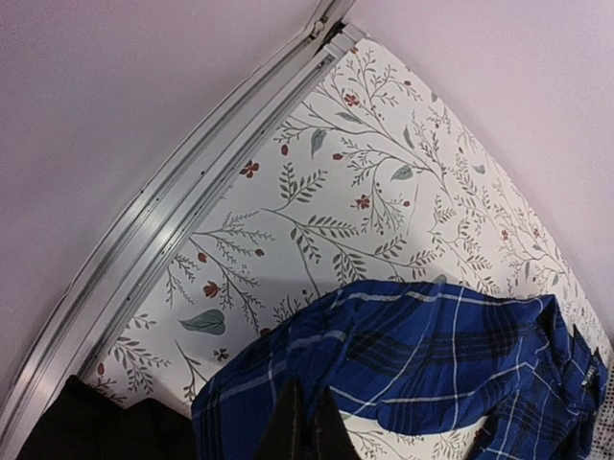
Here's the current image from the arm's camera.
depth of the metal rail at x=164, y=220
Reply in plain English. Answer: The camera is 23.4cm from the metal rail at x=164, y=220.
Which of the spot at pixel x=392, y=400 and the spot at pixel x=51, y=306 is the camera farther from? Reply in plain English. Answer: the spot at pixel x=392, y=400
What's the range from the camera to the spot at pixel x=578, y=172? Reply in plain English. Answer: Close to 32.3cm.
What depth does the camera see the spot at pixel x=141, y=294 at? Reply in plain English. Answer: 21.3cm.
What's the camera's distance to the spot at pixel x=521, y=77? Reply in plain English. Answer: Close to 28.5cm.
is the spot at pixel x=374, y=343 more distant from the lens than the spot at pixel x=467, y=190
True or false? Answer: False.
